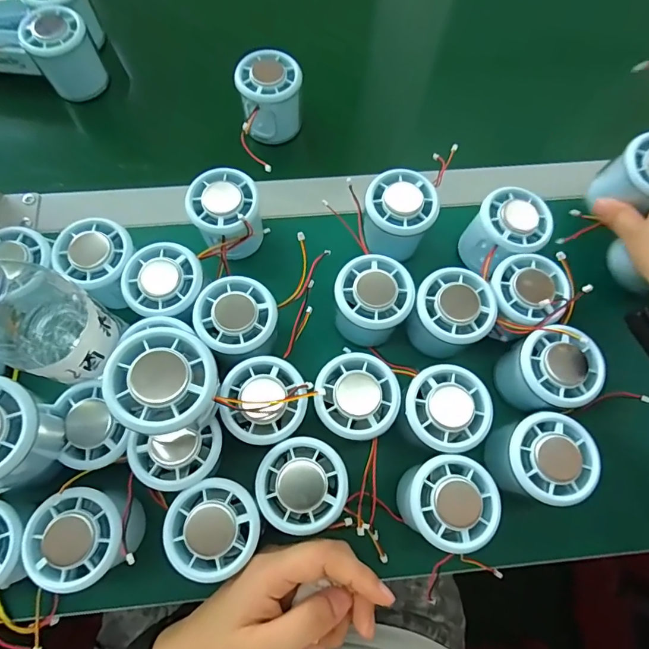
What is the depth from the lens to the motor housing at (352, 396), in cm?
31.1
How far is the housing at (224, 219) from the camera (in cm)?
35.6
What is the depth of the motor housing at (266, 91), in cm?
40.4
